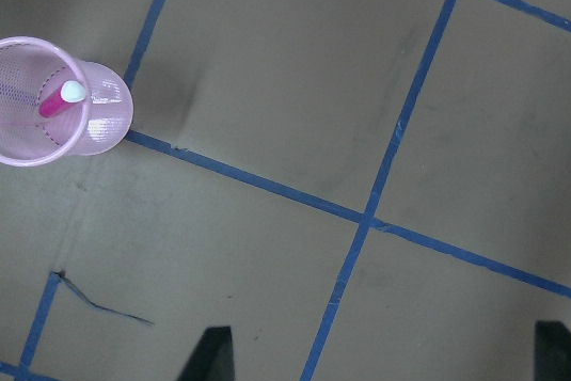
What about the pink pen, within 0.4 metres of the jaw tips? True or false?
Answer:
true
